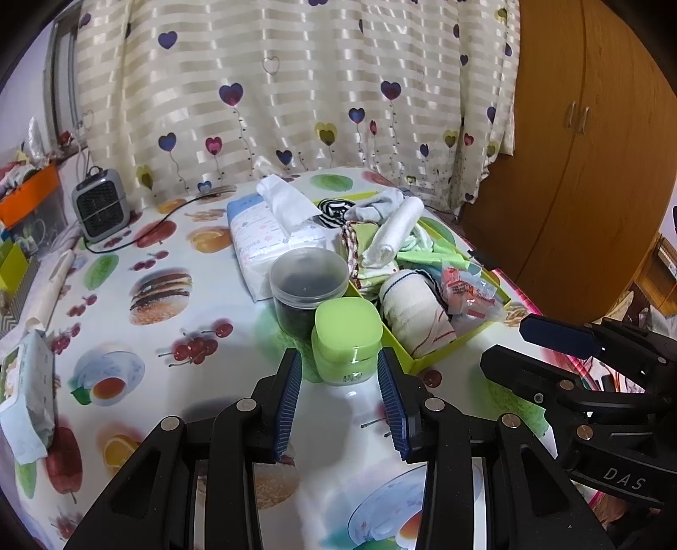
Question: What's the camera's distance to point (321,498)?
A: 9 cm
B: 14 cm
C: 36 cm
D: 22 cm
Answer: B

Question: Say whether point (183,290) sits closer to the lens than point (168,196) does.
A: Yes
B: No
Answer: A

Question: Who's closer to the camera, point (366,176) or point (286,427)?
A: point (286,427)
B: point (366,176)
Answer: A

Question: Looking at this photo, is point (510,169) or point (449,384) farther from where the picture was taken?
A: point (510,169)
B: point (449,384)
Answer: A

